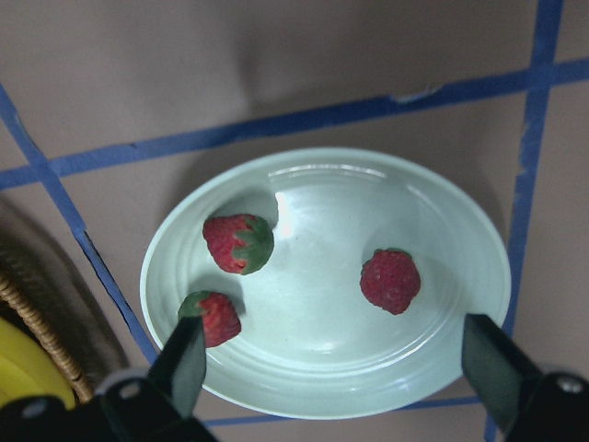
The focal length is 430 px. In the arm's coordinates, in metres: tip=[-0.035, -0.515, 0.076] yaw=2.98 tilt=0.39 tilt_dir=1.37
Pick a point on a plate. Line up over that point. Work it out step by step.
Plate: at (321, 331)
Spot straight below the gripper: (328, 215)
Offset right in the image ≈ -0.004 m
Offset up in the image ≈ -0.089 m
Image right, in the arm's axes = (cos(yaw), sin(yaw)) = (cos(2.98), sin(2.98)) = (-0.987, 0.161)
Image up, in the arm's axes = (-sin(yaw), cos(yaw)) = (-0.161, -0.987)
Move = offset right × image right + offset up × image up = -0.004 × (-0.987, 0.161) + (-0.089) × (-0.161, -0.987) = (0.018, 0.087) m
New position = tip + move = (-0.035, -0.515) + (0.018, 0.087) = (-0.017, -0.428) m
Distance to move = √(0.018² + 0.087²) = 0.089 m
Lined up to begin with (within 0.02 m)? 0.089 ≥ 0.02, so no
